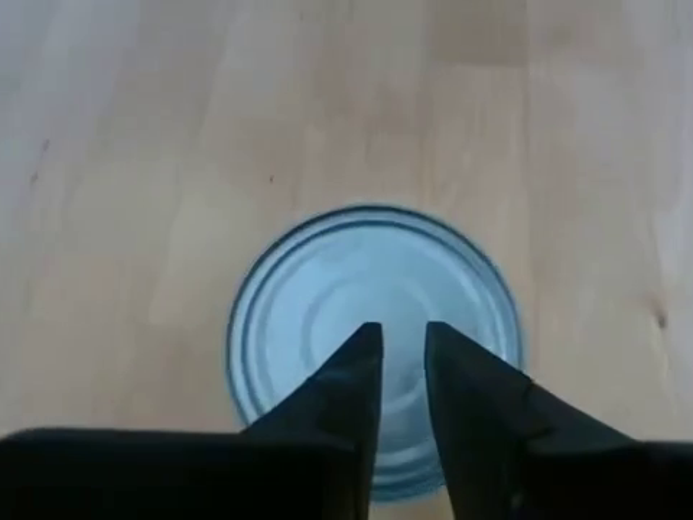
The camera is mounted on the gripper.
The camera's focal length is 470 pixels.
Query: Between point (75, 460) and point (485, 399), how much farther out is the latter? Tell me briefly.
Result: Estimated 3.4 centimeters.
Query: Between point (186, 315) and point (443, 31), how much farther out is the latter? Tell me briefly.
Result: Estimated 4.7 centimeters.
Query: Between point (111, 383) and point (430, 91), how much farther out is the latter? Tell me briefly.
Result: Estimated 4.2 centimeters.
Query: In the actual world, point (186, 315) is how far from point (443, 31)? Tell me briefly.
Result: About 16.8 centimeters apart.
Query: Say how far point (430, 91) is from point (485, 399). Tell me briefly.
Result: ~16.3 centimeters
